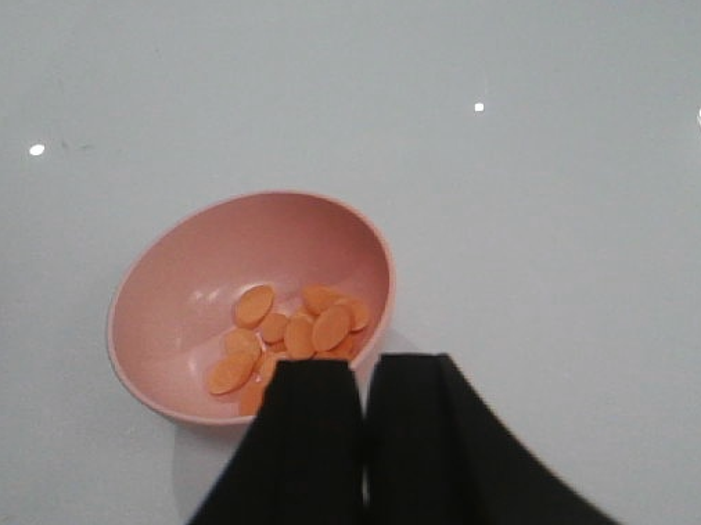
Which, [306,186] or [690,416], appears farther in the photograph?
[306,186]

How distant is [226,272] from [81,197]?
166 mm

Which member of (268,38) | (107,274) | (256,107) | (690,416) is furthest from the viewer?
(268,38)

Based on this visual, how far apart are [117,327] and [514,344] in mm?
191

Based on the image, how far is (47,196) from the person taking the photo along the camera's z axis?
18.90 inches

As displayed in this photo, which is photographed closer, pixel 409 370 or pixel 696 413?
pixel 409 370

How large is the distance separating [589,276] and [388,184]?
136mm

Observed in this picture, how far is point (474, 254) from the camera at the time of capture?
38.3 centimetres

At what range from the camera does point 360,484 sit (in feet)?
0.282

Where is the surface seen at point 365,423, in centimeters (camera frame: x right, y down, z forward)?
(0.2, 2.3, 10.1)

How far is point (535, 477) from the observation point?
0.081 m

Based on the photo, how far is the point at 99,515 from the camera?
31.8 centimetres

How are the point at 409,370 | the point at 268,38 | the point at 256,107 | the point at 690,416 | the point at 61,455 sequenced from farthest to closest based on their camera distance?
the point at 268,38, the point at 256,107, the point at 61,455, the point at 690,416, the point at 409,370

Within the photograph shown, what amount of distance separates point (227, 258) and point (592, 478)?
0.206 m

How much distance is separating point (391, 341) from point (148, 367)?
119 millimetres

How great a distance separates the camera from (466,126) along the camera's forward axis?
1.519ft

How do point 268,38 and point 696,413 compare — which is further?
point 268,38

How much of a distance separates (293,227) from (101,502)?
0.162 m

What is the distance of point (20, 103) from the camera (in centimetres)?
57.1

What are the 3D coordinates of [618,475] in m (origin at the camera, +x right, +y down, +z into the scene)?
(0.112, 0.089, 0.295)

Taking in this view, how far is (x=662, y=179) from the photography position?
40.3cm

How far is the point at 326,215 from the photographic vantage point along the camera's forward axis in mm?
363

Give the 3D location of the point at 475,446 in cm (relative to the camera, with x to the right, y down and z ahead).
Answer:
(1.6, 2.3, 8.6)
